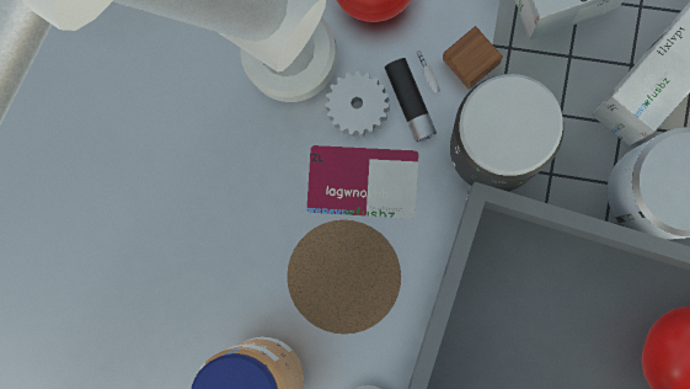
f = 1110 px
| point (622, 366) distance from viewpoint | 33.8 inches |
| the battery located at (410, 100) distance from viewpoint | 34.1 inches |
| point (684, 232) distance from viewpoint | 29.8 inches |
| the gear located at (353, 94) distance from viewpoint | 34.1 inches |
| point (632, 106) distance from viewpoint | 30.6 inches |
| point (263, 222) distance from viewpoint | 34.9 inches |
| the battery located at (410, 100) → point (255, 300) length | 7.9 inches |
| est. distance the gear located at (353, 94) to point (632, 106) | 8.3 inches |
